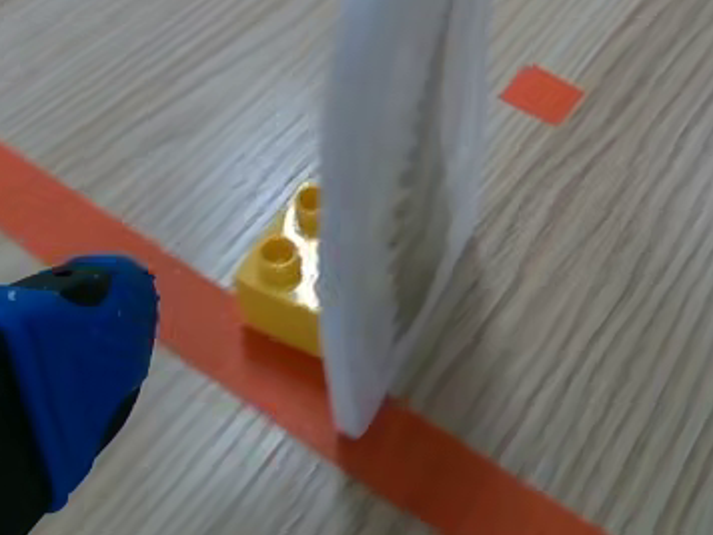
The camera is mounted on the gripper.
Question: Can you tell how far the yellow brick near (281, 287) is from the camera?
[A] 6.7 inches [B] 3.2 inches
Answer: A

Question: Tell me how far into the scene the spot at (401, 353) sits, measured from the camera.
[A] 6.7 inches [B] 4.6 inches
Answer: A

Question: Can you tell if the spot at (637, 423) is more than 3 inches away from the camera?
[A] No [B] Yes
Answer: B

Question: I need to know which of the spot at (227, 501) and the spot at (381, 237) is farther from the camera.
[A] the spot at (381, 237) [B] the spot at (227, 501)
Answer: B

